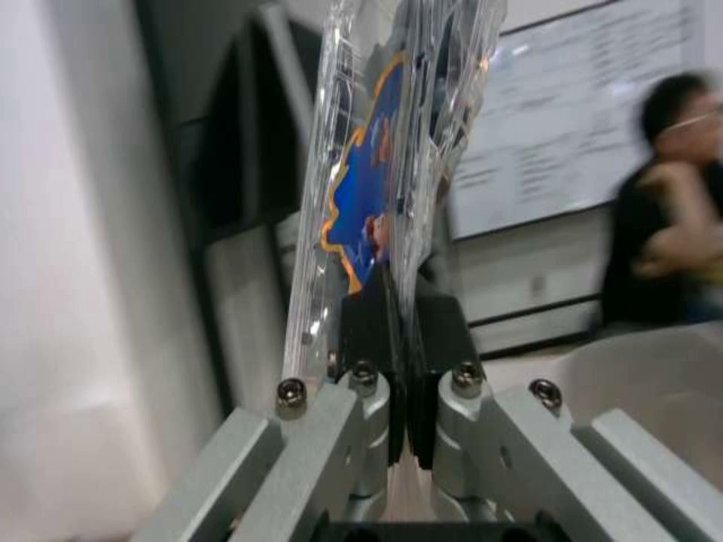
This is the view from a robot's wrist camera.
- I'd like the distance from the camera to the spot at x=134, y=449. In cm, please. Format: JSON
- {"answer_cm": 67.6}
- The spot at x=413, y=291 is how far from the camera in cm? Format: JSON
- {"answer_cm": 12.0}
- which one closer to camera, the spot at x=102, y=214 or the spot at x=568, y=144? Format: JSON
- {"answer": "spot at x=102, y=214"}
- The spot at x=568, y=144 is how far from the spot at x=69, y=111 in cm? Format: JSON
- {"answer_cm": 251.3}
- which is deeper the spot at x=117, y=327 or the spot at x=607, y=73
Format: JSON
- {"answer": "spot at x=607, y=73"}
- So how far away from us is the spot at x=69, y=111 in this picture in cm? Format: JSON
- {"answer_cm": 61.7}
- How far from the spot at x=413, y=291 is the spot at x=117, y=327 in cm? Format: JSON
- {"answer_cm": 73.6}
